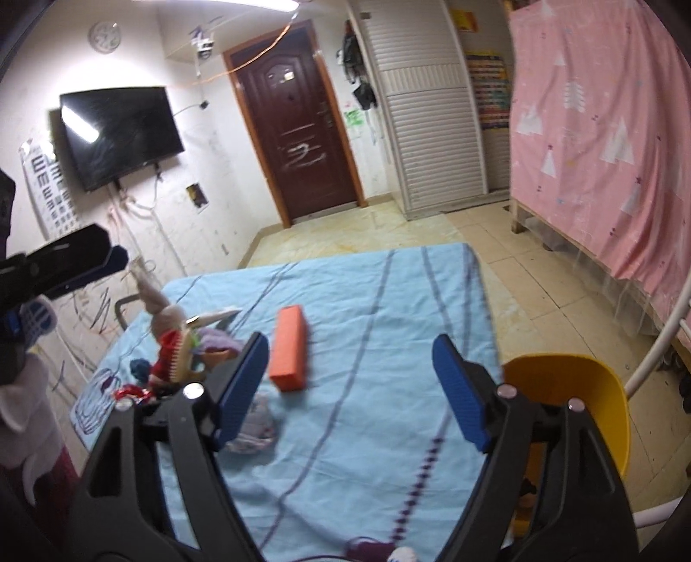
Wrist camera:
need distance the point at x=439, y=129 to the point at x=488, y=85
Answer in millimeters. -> About 634 mm
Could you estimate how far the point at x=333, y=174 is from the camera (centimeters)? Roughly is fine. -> About 252 cm
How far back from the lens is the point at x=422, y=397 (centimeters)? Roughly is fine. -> About 17 cm
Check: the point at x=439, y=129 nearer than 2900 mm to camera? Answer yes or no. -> Yes
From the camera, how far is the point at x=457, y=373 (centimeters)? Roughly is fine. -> About 9 cm
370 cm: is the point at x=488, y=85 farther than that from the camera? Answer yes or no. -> No
